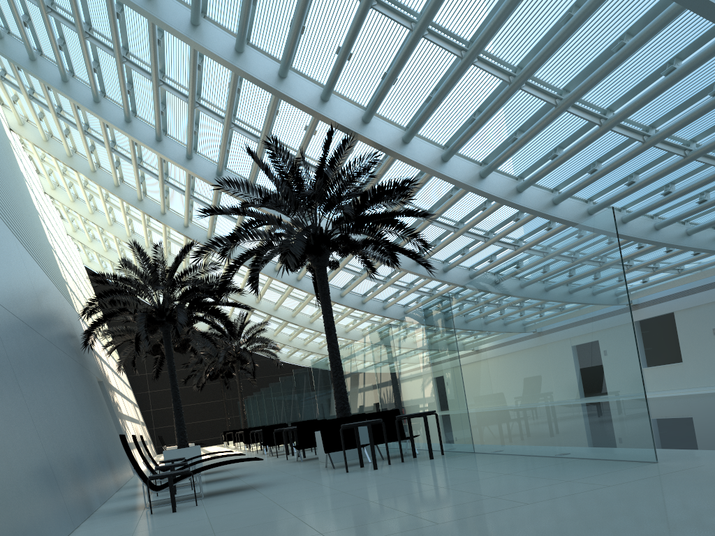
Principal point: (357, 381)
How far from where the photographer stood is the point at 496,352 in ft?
28.9

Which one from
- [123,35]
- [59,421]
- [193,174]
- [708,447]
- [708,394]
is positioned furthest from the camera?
[193,174]

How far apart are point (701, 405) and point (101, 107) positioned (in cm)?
1733

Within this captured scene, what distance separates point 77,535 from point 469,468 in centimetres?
492

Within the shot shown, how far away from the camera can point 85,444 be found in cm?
1145

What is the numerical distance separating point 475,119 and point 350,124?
103 inches

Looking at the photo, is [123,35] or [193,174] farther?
[193,174]

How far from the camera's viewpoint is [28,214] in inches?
682

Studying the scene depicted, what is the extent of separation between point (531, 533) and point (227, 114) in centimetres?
1366

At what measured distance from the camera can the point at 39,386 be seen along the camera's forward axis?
30.0ft

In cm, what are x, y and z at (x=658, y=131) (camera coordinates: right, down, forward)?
(563, -468, 1141)

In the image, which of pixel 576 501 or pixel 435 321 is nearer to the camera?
pixel 576 501

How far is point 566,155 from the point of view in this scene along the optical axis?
39.8ft

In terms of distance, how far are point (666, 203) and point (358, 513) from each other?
11.4 meters

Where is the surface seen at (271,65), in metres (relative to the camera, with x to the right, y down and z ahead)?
(-1.75, -6.46, 12.45)

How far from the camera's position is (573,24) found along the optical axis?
897 centimetres

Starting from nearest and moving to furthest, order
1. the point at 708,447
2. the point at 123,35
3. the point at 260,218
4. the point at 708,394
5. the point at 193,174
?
the point at 708,447
the point at 260,218
the point at 123,35
the point at 708,394
the point at 193,174

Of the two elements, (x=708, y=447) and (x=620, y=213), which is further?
(x=620, y=213)

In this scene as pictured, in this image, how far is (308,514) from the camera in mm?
6216

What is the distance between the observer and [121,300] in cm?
1636

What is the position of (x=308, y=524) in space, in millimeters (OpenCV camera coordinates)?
(-451, 1331, 5652)

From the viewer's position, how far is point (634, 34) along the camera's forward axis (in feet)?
30.6

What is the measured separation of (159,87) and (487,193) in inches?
334
